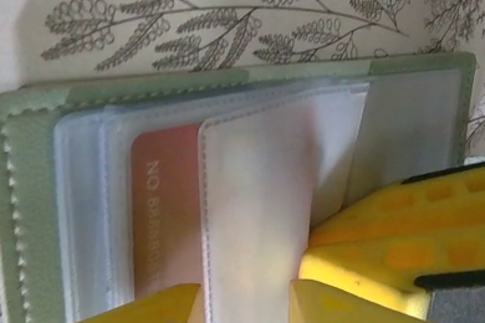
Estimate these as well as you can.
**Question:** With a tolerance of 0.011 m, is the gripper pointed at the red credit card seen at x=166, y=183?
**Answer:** Nope

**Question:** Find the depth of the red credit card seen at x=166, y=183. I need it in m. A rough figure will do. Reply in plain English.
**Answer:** From the look of it, the red credit card seen at x=166, y=183 is 0.10 m from the camera.

